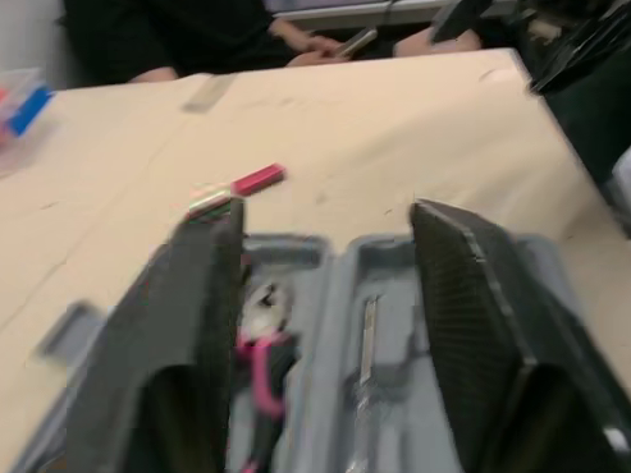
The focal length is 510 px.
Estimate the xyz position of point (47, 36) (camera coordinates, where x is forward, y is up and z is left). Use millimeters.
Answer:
(898, 362, 484)

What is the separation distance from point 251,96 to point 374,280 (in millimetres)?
427

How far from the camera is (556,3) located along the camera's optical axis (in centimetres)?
29.9

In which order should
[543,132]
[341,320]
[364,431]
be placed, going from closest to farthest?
1. [364,431]
2. [341,320]
3. [543,132]

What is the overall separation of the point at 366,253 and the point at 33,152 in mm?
475

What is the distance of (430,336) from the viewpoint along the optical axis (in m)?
0.094

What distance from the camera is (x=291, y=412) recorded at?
0.723ft

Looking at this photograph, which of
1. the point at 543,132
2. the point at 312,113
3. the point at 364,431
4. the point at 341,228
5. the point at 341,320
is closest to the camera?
the point at 364,431

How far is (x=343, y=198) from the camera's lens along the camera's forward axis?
1.315 ft

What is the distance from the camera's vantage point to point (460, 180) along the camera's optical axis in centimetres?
40.1

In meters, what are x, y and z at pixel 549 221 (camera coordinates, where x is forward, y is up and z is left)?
(0.339, 0.010, -0.158)

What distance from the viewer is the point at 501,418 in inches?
2.56

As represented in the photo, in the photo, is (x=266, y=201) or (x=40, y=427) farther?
(x=266, y=201)

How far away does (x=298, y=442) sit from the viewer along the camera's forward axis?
0.671 ft

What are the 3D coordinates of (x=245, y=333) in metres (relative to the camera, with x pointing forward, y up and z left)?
(0.261, -0.050, 0.037)

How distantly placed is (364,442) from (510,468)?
5.84 inches

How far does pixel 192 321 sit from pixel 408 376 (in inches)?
7.45

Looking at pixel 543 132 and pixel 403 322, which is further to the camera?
pixel 543 132

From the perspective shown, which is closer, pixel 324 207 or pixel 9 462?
pixel 9 462

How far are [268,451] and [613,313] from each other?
0.192 metres

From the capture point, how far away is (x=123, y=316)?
0.067 m

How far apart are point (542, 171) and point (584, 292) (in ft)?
0.484

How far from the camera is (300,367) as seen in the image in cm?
24.1
